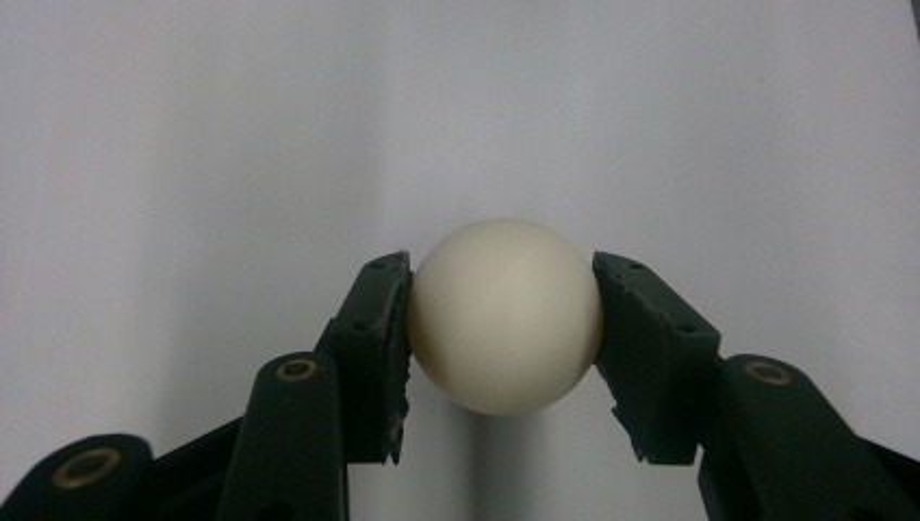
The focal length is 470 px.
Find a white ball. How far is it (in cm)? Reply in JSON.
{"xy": [502, 320], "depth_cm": 7.6}
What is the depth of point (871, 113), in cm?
14.6
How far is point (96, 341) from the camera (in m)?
0.14
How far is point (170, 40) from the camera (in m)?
0.16
